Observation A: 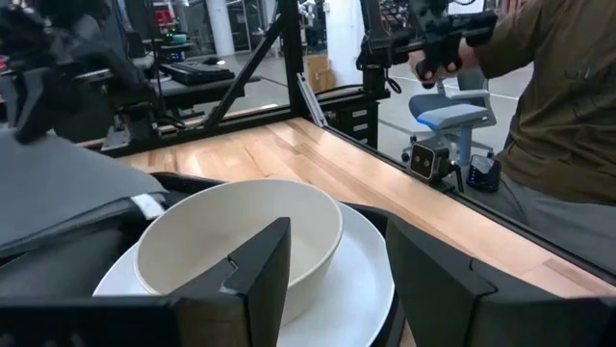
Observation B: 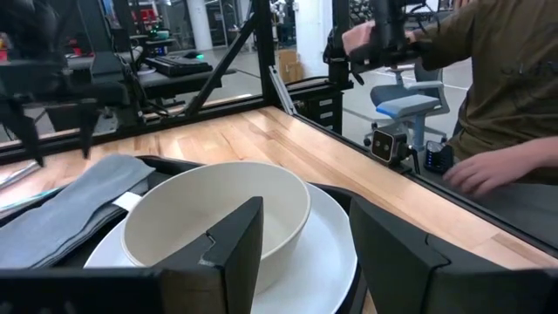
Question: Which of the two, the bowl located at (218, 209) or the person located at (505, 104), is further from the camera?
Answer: person

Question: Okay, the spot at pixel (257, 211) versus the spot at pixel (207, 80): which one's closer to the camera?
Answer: spot at pixel (257, 211)

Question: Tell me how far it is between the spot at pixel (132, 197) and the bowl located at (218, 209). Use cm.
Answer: 14.3

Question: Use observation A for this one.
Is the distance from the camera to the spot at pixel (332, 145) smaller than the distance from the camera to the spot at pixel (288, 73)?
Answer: yes

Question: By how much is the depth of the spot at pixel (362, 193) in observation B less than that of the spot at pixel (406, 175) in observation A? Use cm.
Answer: 8.6

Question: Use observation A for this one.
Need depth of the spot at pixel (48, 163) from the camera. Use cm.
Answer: 32.9

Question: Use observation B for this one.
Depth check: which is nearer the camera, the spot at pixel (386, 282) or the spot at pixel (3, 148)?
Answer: spot at pixel (386, 282)

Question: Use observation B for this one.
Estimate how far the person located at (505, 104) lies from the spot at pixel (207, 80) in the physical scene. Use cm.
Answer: 66.7

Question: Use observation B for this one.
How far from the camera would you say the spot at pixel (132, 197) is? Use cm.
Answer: 38.9

